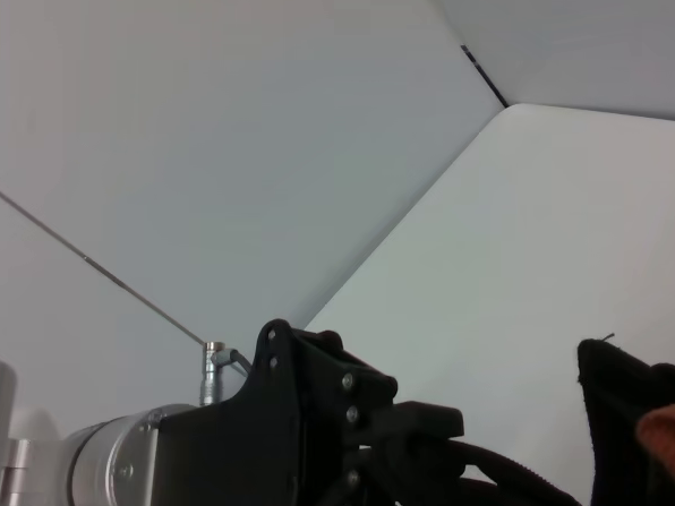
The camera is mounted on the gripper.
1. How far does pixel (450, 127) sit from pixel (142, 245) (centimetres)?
About 34.4 centimetres.
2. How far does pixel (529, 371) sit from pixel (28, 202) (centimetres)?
About 43.9 centimetres.
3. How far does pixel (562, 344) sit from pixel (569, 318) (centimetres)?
About 2.1 centimetres.
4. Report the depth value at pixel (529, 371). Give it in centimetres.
Roughly 47.4 centimetres from the viewpoint.
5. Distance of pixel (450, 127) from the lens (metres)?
That's 0.742 metres.
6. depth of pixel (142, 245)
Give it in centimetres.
I'd estimate 65.1 centimetres.
